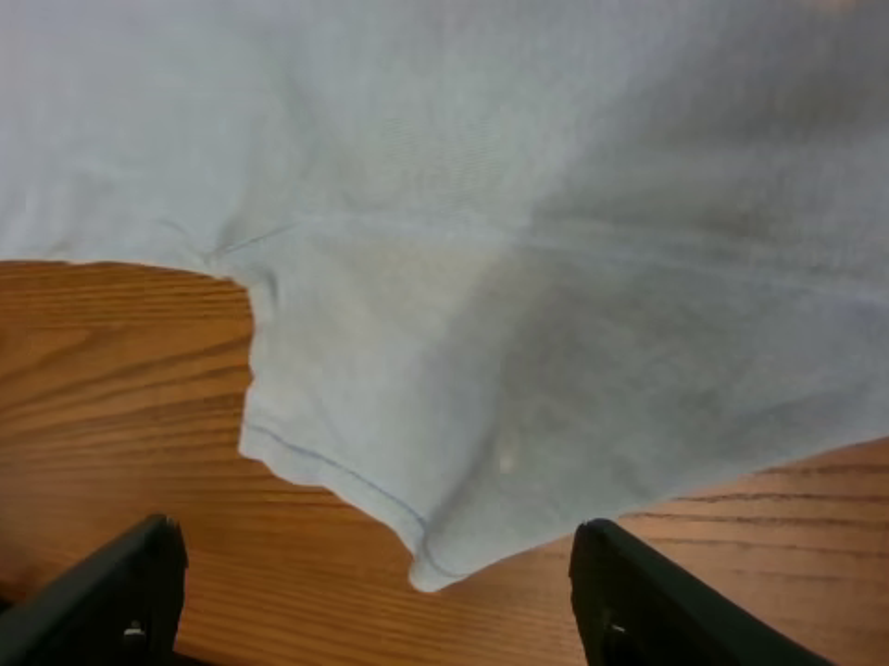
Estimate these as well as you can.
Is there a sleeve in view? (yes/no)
Yes.
